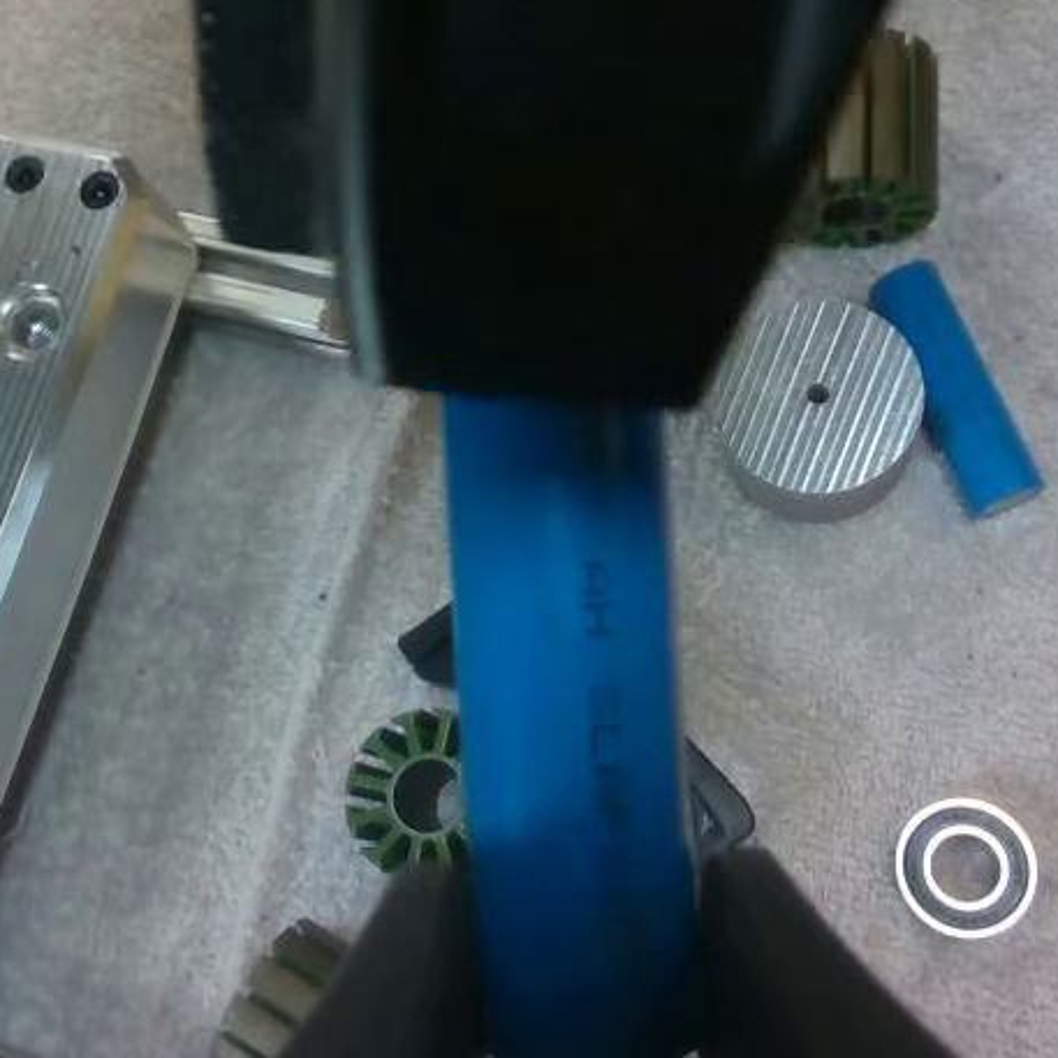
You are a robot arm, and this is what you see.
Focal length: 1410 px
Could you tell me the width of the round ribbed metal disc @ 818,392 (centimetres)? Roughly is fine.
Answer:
Close to 5 centimetres.
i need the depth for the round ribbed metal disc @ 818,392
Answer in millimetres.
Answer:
329 millimetres.
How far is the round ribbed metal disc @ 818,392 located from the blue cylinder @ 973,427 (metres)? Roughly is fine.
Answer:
Around 0.04 metres.
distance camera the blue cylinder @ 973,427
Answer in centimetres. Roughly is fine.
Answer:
Roughly 33 centimetres.
